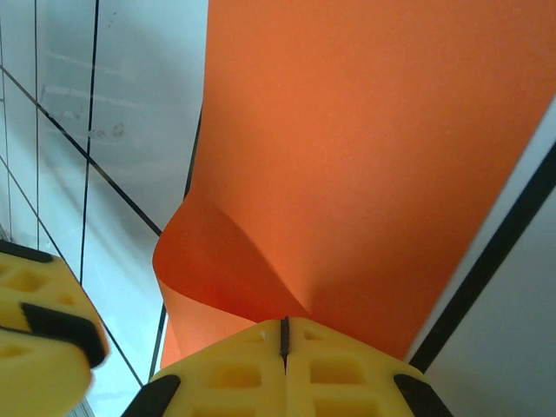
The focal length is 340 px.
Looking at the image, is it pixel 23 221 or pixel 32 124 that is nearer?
pixel 32 124

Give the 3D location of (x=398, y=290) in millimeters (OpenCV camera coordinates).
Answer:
(29, 19, 83)

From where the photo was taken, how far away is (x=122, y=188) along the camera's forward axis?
177mm

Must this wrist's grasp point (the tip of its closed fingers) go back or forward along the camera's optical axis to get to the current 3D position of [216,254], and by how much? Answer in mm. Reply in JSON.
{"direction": "forward", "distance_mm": 32}

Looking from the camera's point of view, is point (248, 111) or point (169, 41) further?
point (169, 41)

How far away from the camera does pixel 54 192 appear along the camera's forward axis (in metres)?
0.26

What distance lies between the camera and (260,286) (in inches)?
4.50

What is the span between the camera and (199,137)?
0.418ft

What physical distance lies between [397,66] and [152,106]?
0.355 ft

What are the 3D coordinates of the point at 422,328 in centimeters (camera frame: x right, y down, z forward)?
(3.4, 2.7, 8.0)

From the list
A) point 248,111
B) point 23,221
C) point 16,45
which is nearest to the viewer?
point 248,111

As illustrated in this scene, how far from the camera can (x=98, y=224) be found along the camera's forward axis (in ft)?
0.68

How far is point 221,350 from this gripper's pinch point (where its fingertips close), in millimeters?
25

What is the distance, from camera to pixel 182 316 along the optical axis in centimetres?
14.1

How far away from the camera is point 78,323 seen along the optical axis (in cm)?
9.5

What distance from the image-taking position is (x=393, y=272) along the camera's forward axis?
0.08 meters

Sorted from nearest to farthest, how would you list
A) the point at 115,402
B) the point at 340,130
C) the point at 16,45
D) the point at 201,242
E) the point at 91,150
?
the point at 340,130 → the point at 201,242 → the point at 91,150 → the point at 115,402 → the point at 16,45

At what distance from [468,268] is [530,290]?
1.1 cm

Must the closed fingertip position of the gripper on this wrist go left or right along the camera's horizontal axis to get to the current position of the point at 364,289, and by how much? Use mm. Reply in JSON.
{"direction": "right", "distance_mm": 20}

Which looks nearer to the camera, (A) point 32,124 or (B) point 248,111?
(B) point 248,111

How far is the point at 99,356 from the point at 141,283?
81 millimetres

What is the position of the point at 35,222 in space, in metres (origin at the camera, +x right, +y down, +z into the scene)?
(-0.220, 0.010, 0.309)

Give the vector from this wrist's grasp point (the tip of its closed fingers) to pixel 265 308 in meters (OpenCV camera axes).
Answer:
(-0.006, -0.003, 0.020)

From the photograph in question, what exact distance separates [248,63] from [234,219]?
5.1cm

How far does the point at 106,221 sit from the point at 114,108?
0.214 ft

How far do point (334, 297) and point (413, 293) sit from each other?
0.02 meters

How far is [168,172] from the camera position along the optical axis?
0.476 feet
